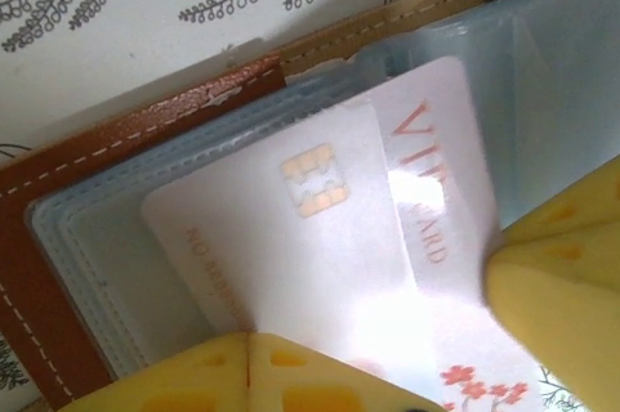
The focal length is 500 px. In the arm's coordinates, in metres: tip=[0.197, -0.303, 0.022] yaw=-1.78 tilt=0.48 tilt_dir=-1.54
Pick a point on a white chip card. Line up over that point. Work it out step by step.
White chip card: at (259, 236)
Spot straight below the gripper: (226, 330)
Gap right in the image ~ 0.002 m
Gap up in the image ~ 0.026 m
Image right, in the arm's axes = (cos(yaw), sin(yaw)) = (cos(-1.78), sin(-1.78)) = (-0.208, -0.978)
Image up, in the arm's axes = (-sin(yaw), cos(yaw)) = (0.978, -0.208)
Move = gap right * image right + gap up * image up = 0.002 * (-0.208, -0.978) + 0.026 * (0.978, -0.208) = (0.025, -0.007) m
Target = tip + move = (0.197, -0.303) + (0.025, -0.007) = (0.222, -0.310) m
Distance to move = sqrt(0.025**2 + (-0.007)**2) = 0.026 m
Lined up already (within 0.02 m)? 0.026 >= 0.02, so no
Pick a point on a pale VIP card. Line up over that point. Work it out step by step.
Pale VIP card: at (438, 186)
Spot straight below the gripper: (226, 330)
Gap right in the image ~ 0.032 m
Gap up in the image ~ 0.031 m
Image right, in the arm's axes = (cos(yaw), sin(yaw)) = (cos(-1.78), sin(-1.78)) = (-0.208, -0.978)
Image up, in the arm's axes = (-sin(yaw), cos(yaw)) = (0.978, -0.208)
Move = gap right * image right + gap up * image up = 0.032 * (-0.208, -0.978) + 0.031 * (0.978, -0.208) = (0.024, -0.038) m
Target = tip + move = (0.197, -0.303) + (0.024, -0.038) = (0.221, -0.341) m
Distance to move = sqrt(0.024**2 + (-0.038)**2) = 0.045 m
Lined up already (within 0.02 m)? 0.045 >= 0.02, so no
